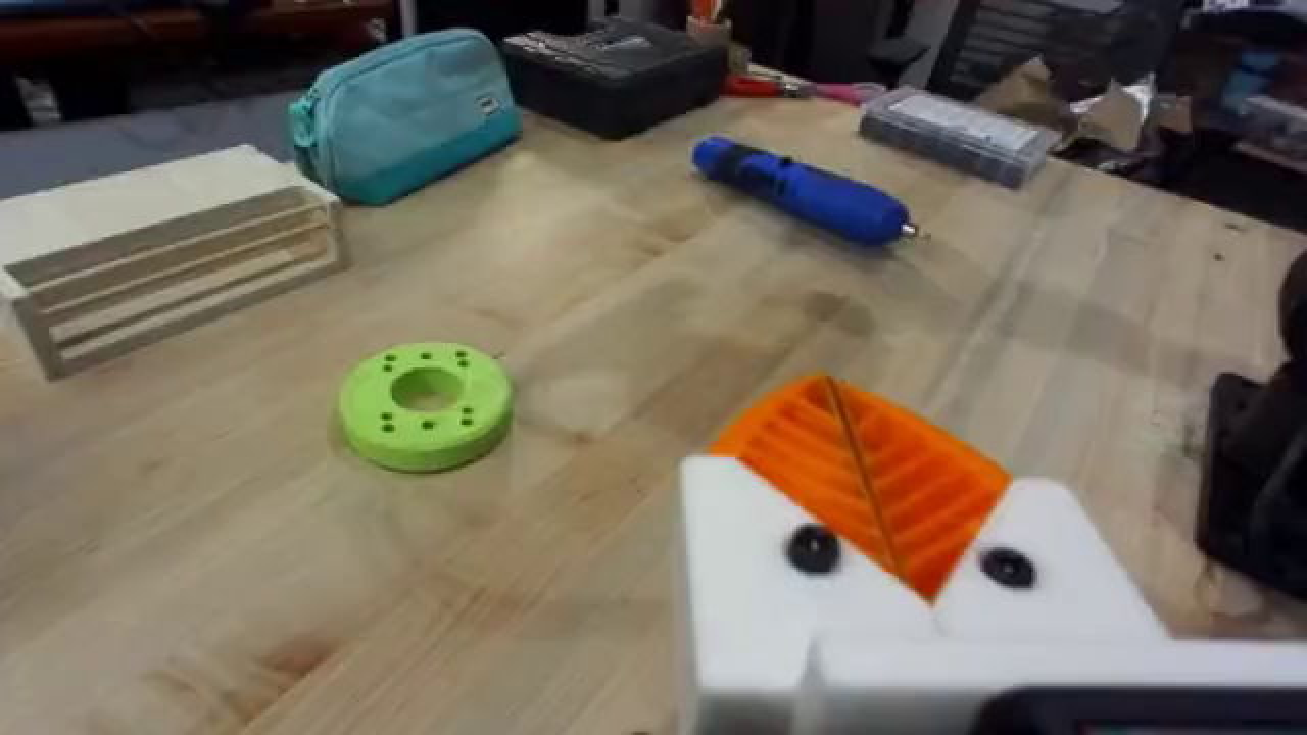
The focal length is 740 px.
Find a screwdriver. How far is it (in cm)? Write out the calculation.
Position in the image: (838, 203)
Endpoints: (698, 146), (913, 234)
Span in pixels = √((913 − 698)² + (234 − 146)²) = 232 px
Actual span ≈ 21.0 cm
Distance = focal length × actual span / span in pixels = 740 × 21.0 / 232 = 67.0 cm
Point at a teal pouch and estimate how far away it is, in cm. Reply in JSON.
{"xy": [405, 111], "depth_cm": 59.6}
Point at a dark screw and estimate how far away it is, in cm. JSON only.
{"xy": [813, 560], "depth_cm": 11.3}
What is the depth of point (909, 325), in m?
0.541
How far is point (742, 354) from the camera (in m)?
0.487
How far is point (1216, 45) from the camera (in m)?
1.500
